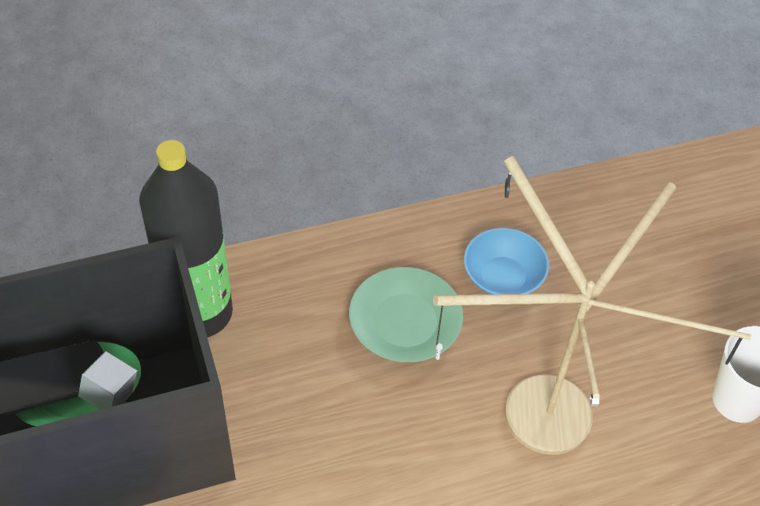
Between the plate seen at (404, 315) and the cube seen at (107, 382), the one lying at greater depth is the plate.
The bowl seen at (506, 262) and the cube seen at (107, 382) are 0.6 meters apart.
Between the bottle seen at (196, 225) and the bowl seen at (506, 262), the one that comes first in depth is the bottle.
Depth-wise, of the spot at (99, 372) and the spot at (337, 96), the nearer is the spot at (99, 372).
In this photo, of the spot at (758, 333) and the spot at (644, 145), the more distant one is the spot at (644, 145).
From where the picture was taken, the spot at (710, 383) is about 1.4 meters away.
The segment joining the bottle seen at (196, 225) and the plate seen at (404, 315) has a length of 0.3 meters.
